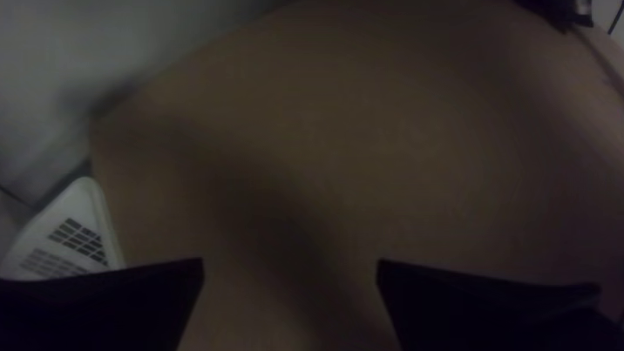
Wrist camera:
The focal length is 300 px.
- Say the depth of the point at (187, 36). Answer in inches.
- 22.5 inches
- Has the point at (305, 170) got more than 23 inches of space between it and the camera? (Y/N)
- N
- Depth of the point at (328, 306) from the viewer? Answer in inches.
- 11.1 inches
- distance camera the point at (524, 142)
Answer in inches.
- 13.2 inches
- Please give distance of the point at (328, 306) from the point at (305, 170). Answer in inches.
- 6.1 inches
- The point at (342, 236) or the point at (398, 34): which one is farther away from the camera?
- the point at (398, 34)
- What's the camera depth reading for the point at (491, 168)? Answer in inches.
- 12.8 inches
